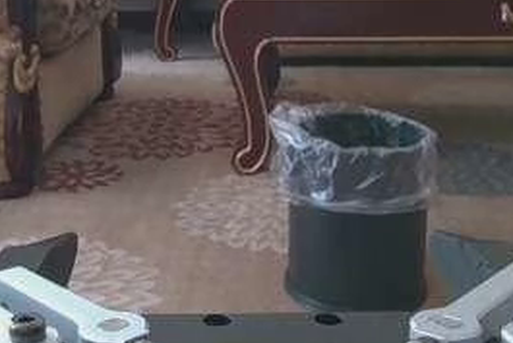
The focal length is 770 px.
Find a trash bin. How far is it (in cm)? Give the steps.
Pixel: (357, 167)
Endpoints: (289, 208), (426, 208)
Apparent size = 426 − 289 = 137 px
Real size ≈ 19.4 cm
Depth = focal length × real size ÷ apparent size = 770 × 19.4 ÷ 137 = 109.0 cm
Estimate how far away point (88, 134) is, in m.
2.026
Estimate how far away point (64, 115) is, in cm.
192.0
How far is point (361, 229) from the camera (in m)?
1.059
